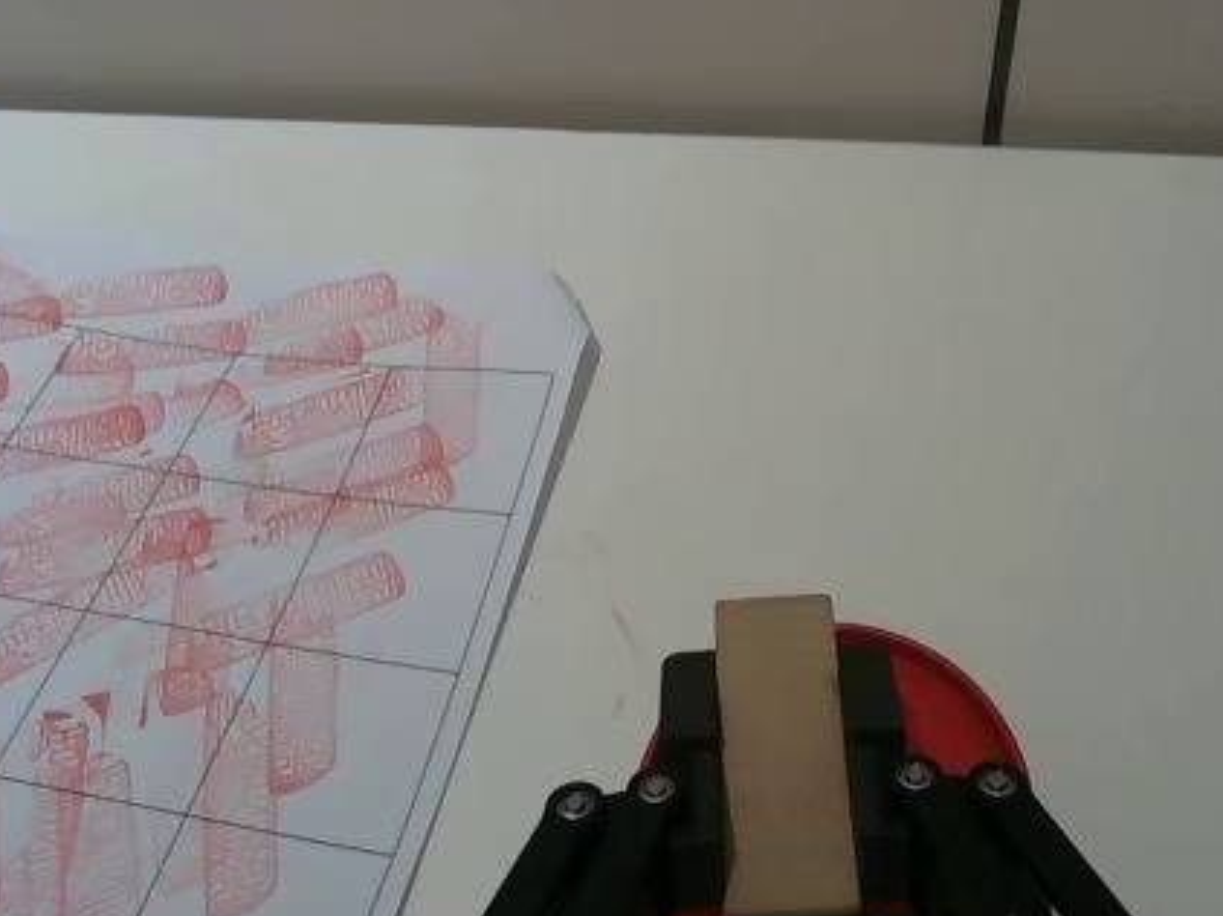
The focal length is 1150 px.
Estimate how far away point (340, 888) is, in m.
0.192
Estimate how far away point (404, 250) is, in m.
0.273
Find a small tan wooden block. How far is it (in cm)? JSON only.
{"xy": [781, 665], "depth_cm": 16.4}
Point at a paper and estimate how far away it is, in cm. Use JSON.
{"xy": [181, 523], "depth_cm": 23.4}
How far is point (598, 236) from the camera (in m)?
0.274
